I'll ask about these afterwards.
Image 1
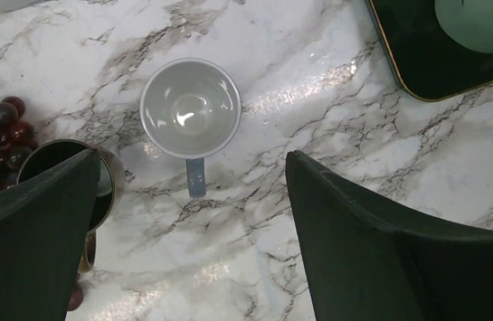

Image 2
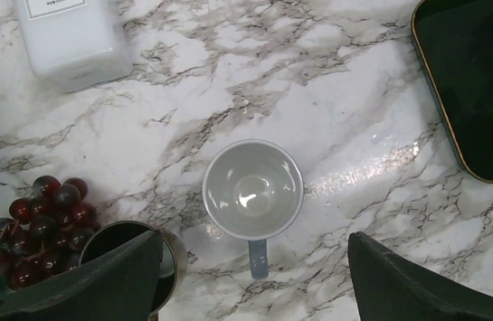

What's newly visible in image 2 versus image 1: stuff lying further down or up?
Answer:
up
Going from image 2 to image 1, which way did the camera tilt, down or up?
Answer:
down
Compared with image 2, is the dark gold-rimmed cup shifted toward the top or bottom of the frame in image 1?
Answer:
top
